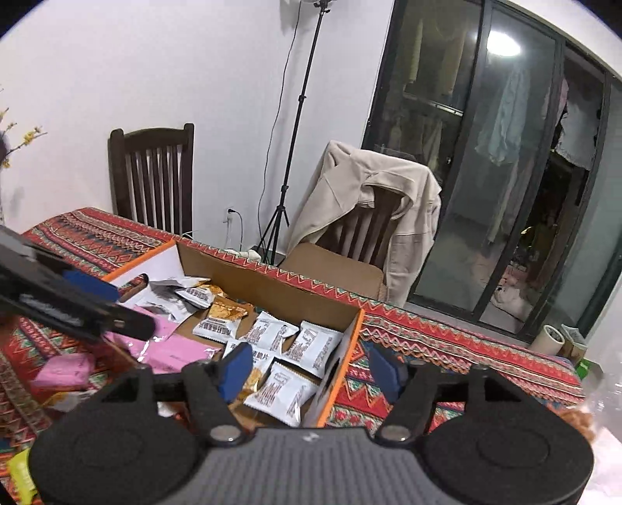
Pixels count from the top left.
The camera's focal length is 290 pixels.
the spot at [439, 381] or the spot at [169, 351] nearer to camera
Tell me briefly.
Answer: The spot at [439, 381], I think.
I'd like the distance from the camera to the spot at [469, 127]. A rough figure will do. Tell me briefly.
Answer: About 139 centimeters.
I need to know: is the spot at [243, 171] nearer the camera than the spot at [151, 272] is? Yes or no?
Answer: No
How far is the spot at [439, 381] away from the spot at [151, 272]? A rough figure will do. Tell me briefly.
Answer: Around 43 centimeters, point to point.
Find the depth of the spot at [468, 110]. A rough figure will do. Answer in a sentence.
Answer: It's about 133 centimeters away.
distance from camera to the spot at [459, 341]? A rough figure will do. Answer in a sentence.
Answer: That's 47 centimeters.
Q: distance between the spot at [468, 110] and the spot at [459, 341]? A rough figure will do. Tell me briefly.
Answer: 157 centimeters or so.
